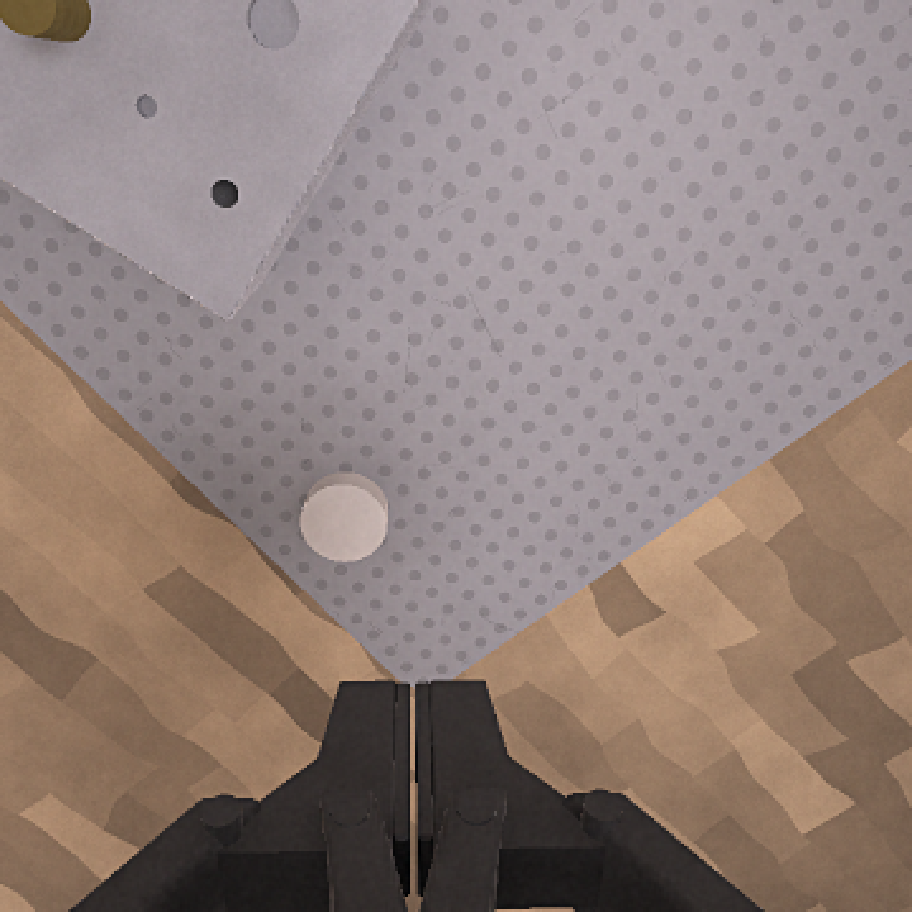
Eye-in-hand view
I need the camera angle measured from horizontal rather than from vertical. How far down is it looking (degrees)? 67°
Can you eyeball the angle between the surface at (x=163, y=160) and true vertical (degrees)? 90°
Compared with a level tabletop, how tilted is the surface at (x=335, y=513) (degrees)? 0°
